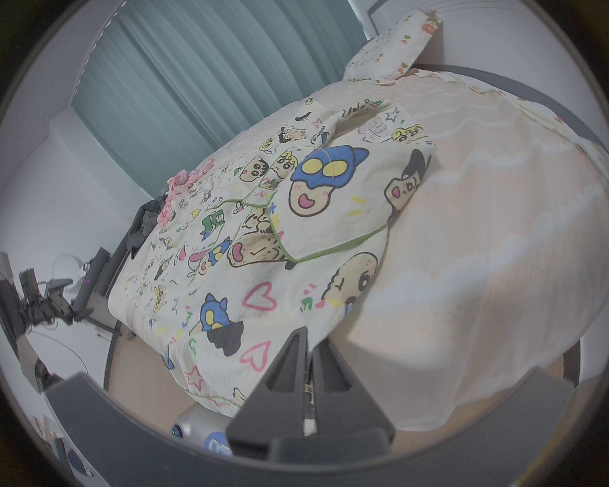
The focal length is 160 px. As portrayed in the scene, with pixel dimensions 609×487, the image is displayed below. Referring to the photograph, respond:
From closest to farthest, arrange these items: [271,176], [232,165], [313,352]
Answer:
[313,352], [271,176], [232,165]

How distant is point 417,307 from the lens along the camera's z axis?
67 mm

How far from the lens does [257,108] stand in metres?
1.199

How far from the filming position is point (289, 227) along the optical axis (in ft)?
0.342

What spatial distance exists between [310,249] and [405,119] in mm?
177

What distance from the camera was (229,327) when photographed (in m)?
0.100

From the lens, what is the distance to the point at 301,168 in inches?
4.05

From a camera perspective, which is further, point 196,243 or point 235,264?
point 196,243

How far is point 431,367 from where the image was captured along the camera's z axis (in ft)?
0.165

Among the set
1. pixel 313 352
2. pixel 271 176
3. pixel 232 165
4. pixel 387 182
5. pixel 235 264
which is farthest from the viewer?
pixel 232 165

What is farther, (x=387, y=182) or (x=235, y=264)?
(x=235, y=264)

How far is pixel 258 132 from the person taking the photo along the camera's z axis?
65.9cm

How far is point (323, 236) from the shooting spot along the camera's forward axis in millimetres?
95

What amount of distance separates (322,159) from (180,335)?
0.616ft

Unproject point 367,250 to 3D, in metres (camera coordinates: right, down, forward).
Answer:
(0.036, 0.004, 0.089)

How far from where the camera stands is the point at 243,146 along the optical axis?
0.586m

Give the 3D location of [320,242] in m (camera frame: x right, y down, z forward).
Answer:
(0.010, -0.001, 0.096)

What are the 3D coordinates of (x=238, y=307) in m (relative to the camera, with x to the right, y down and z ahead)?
(-0.044, 0.043, 0.102)

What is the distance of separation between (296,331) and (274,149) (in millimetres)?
281

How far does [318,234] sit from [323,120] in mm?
240

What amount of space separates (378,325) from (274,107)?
1.717 metres

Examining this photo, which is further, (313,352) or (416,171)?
(416,171)

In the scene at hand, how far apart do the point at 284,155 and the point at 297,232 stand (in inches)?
6.46
